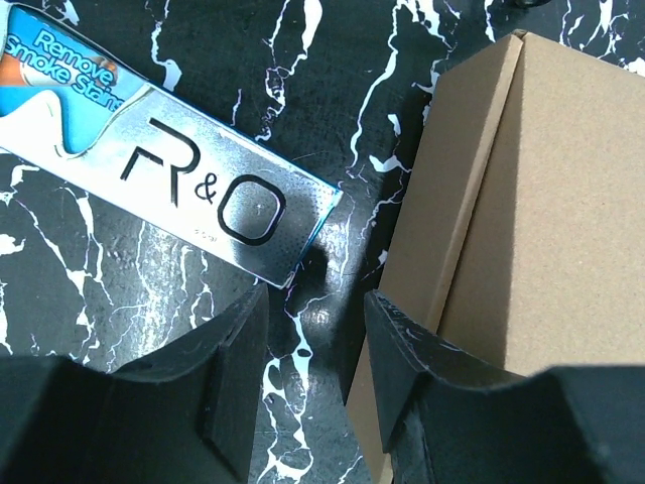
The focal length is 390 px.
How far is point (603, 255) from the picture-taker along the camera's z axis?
0.414 ft

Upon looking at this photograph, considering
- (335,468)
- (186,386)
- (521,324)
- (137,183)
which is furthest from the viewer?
(335,468)

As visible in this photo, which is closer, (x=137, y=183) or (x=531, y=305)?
(x=531, y=305)

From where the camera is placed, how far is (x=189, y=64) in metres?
0.179

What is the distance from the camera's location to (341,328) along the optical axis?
20.8 cm

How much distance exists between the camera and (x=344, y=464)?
22.0 cm

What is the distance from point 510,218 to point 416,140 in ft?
0.298

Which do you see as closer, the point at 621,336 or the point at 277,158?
the point at 621,336

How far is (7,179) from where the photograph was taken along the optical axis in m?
0.174

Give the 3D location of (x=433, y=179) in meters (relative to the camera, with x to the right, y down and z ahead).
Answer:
(0.047, -0.028, 0.167)

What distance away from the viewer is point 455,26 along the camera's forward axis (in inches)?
7.74

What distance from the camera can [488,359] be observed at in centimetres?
11.9

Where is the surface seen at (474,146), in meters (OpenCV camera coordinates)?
(0.054, -0.035, 0.140)

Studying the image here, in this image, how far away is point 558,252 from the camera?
12.3 cm

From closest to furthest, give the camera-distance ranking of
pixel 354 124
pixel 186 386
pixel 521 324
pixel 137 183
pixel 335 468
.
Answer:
pixel 186 386 < pixel 521 324 < pixel 137 183 < pixel 354 124 < pixel 335 468

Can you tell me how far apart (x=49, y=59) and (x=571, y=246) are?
0.614 ft

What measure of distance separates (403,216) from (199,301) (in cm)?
10.9

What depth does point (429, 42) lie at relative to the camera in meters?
0.196

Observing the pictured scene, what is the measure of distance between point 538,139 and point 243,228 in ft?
0.359

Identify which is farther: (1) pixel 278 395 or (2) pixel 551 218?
(1) pixel 278 395

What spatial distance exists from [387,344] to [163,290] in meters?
0.129

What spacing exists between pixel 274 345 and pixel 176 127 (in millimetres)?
116

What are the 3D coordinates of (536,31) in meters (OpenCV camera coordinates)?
(0.111, -0.112, 0.203)
